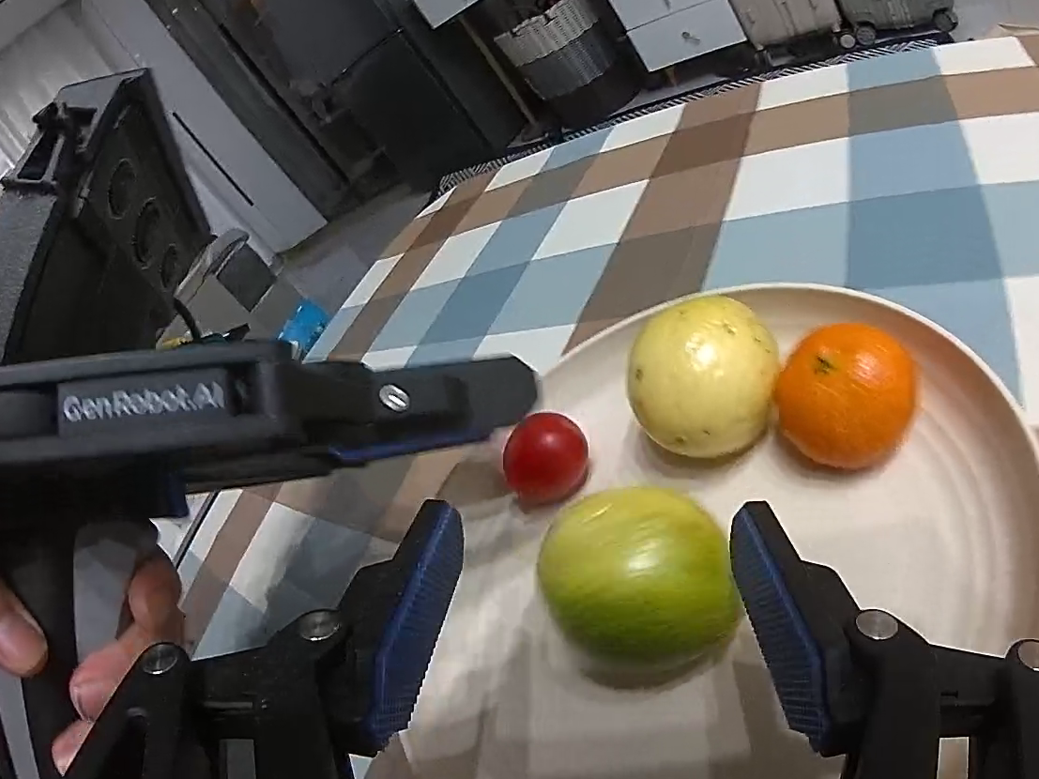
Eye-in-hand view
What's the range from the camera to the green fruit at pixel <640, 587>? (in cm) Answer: 12.9 cm.
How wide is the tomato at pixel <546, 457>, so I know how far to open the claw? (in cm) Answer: 3.1 cm
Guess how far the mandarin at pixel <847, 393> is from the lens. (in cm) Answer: About 14.9 cm from the camera.
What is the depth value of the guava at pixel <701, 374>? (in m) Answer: Approximately 0.167 m.
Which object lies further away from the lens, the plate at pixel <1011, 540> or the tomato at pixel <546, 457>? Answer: The tomato is further.
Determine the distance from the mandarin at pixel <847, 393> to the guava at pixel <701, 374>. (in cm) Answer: 4.3 cm or so.
